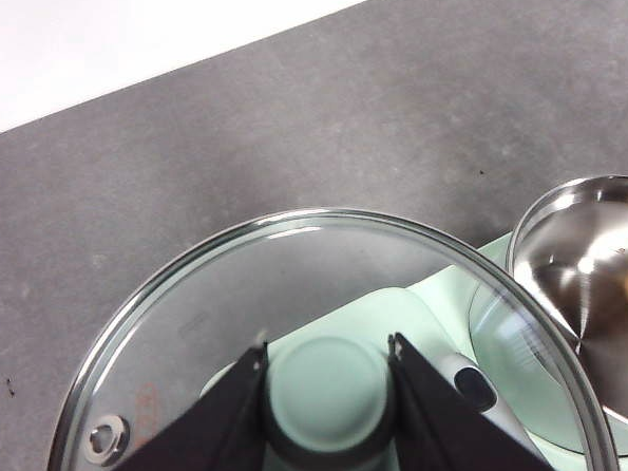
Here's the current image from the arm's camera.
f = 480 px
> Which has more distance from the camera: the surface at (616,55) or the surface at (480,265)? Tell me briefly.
the surface at (616,55)
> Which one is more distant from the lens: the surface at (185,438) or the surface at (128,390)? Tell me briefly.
The surface at (128,390) is further away.
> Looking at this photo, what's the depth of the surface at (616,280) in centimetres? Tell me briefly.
Roughly 30.9cm from the viewpoint.
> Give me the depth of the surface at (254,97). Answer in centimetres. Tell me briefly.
Close to 53.5cm.
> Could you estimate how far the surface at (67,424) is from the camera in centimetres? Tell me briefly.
Close to 14.4cm.
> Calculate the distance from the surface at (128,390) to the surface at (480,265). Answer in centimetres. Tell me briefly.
Close to 12.6cm.
